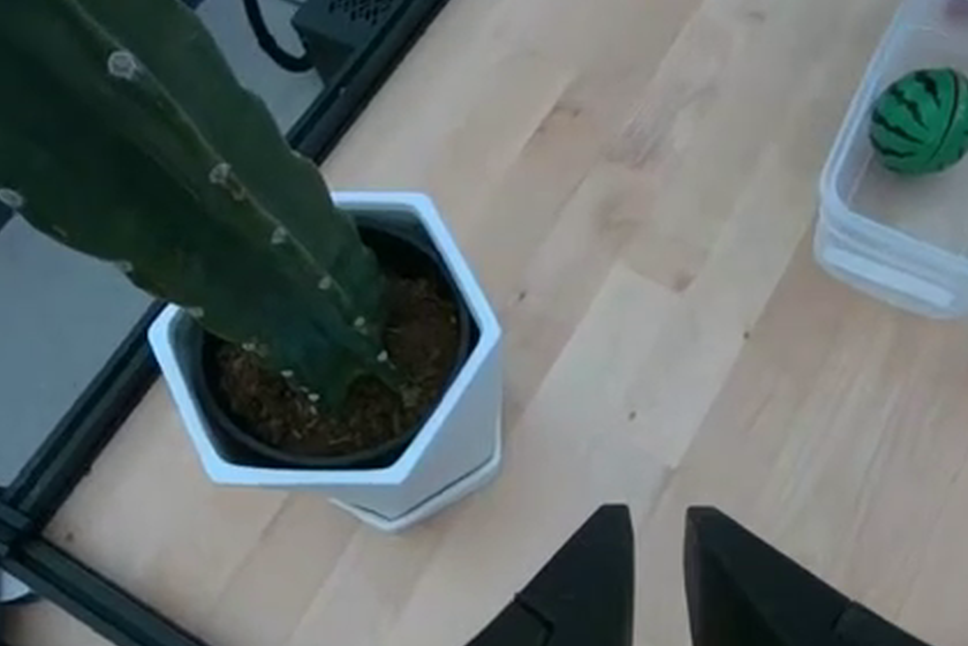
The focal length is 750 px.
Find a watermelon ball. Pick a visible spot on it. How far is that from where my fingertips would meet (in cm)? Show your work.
Where the fingertips would meet: pixel (664, 546), depth ≈ 11.0 cm
Watermelon ball: pixel (925, 109), depth ≈ 43.8 cm
Forward = object depth - fingertip depth = 43.8 - 11.0 = 32.8 cm
Right of the fingertips ≈ 18.5 cm
Down from the fingertips ≈ -20.0 cm
Distance = √(forward² + right² + down²) = √(32.8² + 18.5² + (-20.0)²) = 42.6 cm
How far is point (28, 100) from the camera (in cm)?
14.3
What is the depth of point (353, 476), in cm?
28.3
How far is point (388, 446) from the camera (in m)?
0.294
